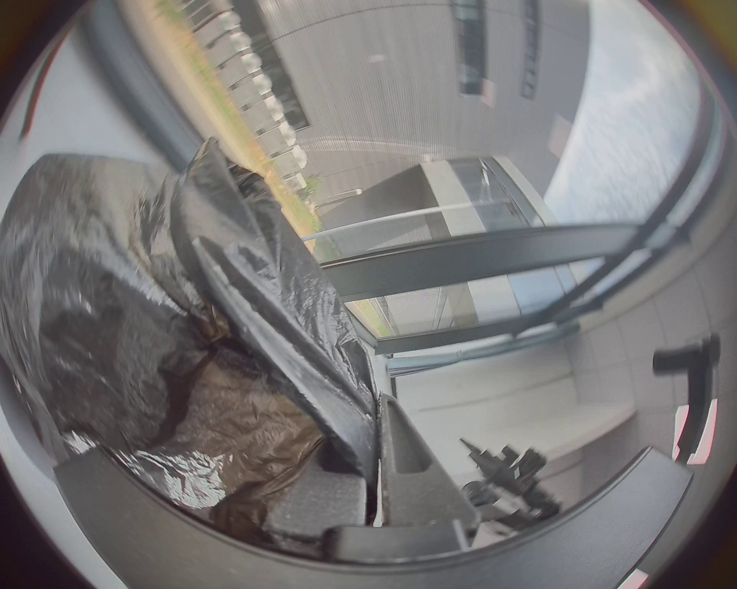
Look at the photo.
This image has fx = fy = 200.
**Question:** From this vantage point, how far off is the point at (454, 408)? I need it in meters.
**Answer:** Maybe 2.290 meters.

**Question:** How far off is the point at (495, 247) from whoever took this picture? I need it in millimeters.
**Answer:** Approximately 662 millimeters.

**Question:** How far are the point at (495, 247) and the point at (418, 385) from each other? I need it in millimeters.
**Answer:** Roughly 2382 millimeters in a straight line.

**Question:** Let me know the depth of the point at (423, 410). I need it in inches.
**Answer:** Looks like 94.3 inches.

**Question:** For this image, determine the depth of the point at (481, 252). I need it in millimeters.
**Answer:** About 670 millimeters.

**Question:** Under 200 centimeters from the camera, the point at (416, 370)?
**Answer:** No

